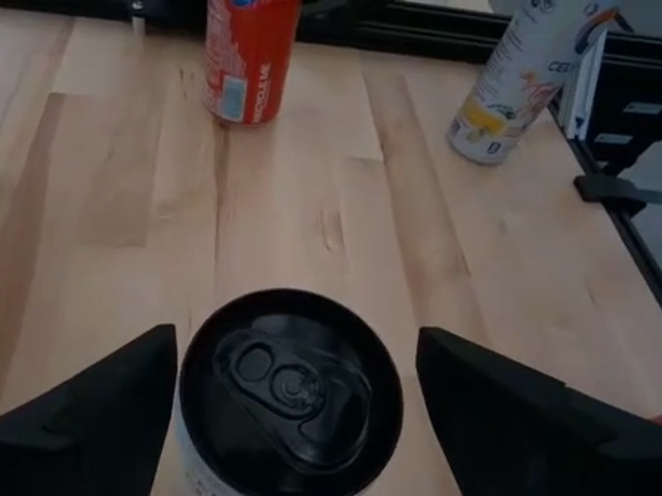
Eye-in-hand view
1. The black-topped can at (290, 405) doesn't move. Which way, right or left, does the slim can at (556, 27) need to travel in the image to reach it?
Left.
2. As seen in the frame, should the slim can at (556, 27) be carried up or down to reach the black-topped can at (290, 405)?
Down.
3. Which is true of the black-topped can at (290, 405) compared with the slim can at (556, 27): it is farther from the camera, or it is closer to the camera?
Closer.
